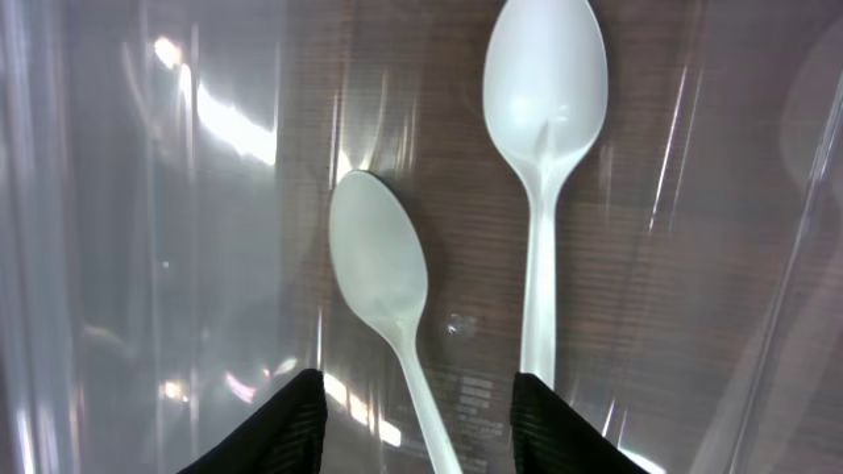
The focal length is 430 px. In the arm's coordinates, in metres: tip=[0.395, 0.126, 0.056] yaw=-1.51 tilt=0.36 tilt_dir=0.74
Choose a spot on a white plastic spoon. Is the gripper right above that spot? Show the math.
White plastic spoon: at (545, 87)
Going straight down, the gripper lands at: (459, 301)
Gap right in the image ≈ 0.027 m
Gap up in the image ≈ 0.075 m
Image right, in the arm's axes = (cos(yaw), sin(yaw)) = (cos(-1.51), sin(-1.51)) = (0.061, -0.998)
Image up, in the arm's axes = (-sin(yaw), cos(yaw)) = (0.998, 0.061)
Move = gap right * image right + gap up * image up = 0.027 * (0.061, -0.998) + 0.075 * (0.998, 0.061) = (0.076, -0.022) m
Goal = tip + move = (0.395, 0.126) + (0.076, -0.022) = (0.471, 0.104) m
Length of the move = sqrt(0.076^2 + (-0.022)^2) = 0.079 m
Lined up (within 0.02 m)? 0.079 >= 0.02, so no
